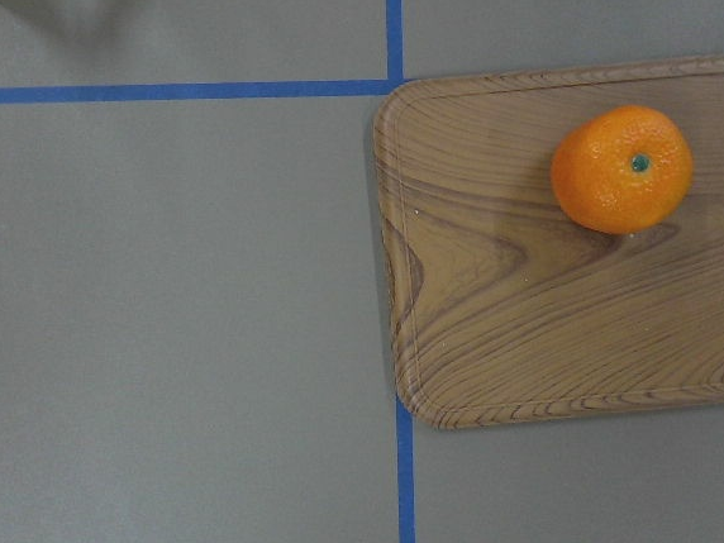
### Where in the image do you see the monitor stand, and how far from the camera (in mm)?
Not in the image.

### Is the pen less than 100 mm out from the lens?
Not in frame.

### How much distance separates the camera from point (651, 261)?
About 361 mm.

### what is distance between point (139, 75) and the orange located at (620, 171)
About 292 mm.

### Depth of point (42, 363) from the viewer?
About 369 mm.

